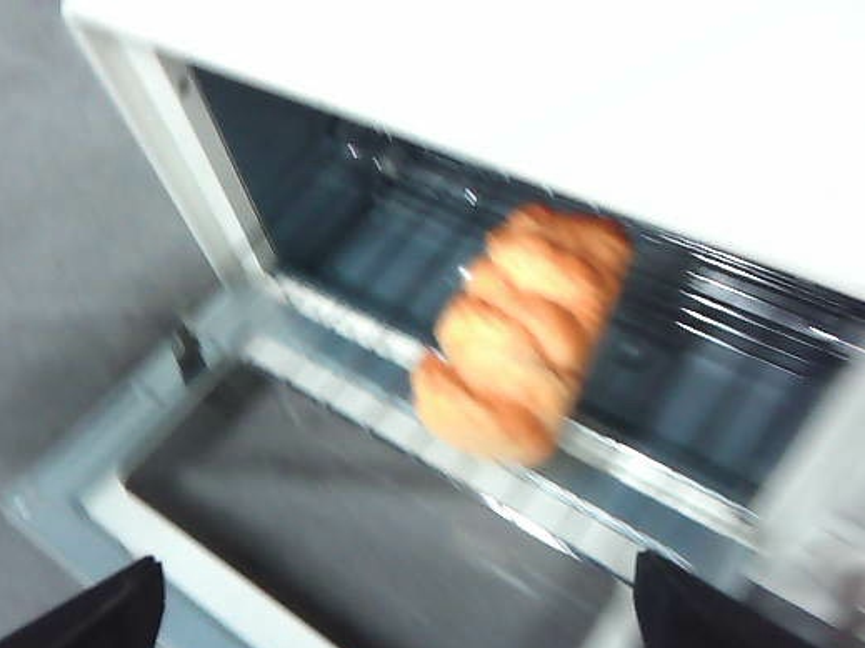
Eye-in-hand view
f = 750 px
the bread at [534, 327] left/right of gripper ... right
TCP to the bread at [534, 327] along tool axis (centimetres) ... 15.9
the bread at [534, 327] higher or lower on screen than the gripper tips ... higher
